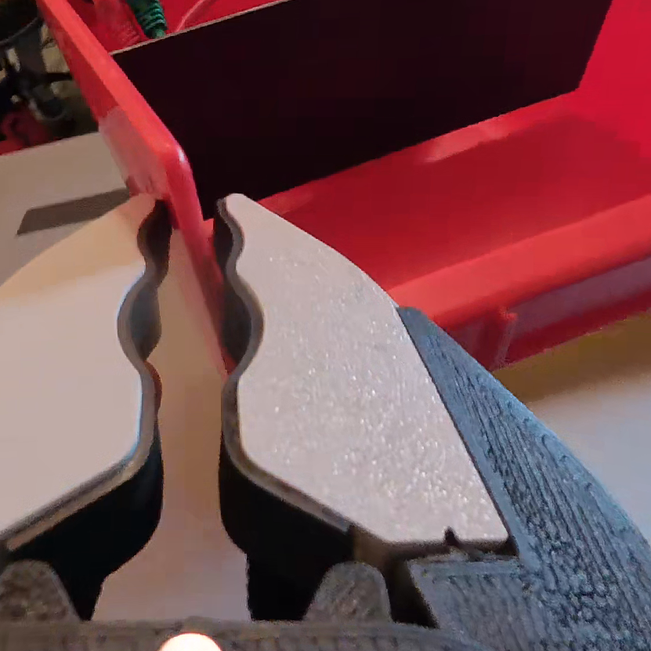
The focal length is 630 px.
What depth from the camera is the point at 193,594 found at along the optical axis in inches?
12.52

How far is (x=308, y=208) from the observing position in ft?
0.779

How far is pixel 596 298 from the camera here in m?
0.171

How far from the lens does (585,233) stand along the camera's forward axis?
16.3 centimetres

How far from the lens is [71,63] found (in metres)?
0.175

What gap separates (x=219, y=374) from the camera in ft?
1.358

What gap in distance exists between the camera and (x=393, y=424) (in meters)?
0.082

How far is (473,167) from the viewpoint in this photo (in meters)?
0.251

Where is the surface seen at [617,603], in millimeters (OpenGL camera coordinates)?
(25, -25, -70)

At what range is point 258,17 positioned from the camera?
0.570 ft
